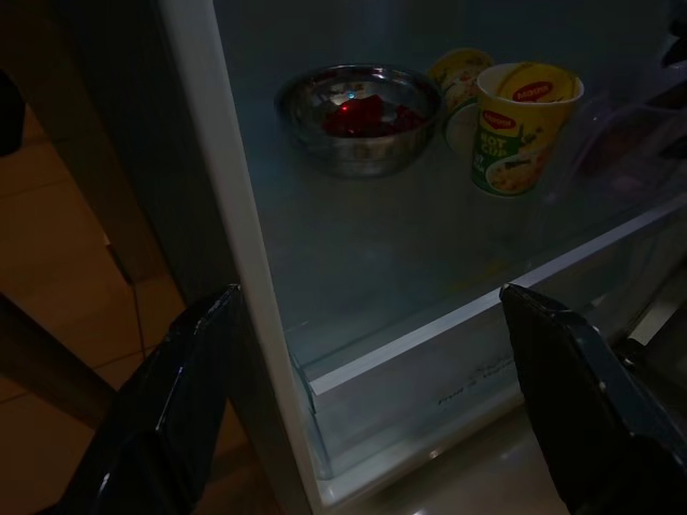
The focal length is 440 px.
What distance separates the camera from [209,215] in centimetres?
19.4

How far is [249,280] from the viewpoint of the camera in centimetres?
22.3

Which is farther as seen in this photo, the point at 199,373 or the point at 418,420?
the point at 418,420

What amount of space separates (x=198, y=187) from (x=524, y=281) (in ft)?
0.981

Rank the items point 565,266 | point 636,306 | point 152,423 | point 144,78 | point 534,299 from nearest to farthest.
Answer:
point 152,423, point 534,299, point 144,78, point 565,266, point 636,306

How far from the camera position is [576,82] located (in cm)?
36.8

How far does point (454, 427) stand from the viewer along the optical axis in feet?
1.749

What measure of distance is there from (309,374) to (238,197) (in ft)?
0.586

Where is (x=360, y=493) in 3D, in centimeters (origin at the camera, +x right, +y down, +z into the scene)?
(1.4, 25.9, 47.7)

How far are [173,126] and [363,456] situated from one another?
414 mm

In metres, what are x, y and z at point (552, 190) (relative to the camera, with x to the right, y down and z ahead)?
(0.211, -0.069, 0.449)

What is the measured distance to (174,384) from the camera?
0.072 metres

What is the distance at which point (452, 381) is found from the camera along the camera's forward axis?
17.71 inches

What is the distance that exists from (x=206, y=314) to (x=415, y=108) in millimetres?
453

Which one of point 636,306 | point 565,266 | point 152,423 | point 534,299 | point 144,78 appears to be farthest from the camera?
point 636,306

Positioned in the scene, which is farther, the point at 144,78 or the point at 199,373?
the point at 144,78

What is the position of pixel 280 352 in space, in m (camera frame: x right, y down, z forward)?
(-0.040, 0.058, 0.264)

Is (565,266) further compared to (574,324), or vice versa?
(565,266)

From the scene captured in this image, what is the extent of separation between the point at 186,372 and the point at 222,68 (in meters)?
0.124

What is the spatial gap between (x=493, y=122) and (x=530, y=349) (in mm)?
346

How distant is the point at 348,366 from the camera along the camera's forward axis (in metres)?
0.329

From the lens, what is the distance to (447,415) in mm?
524

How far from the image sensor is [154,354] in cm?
7.9
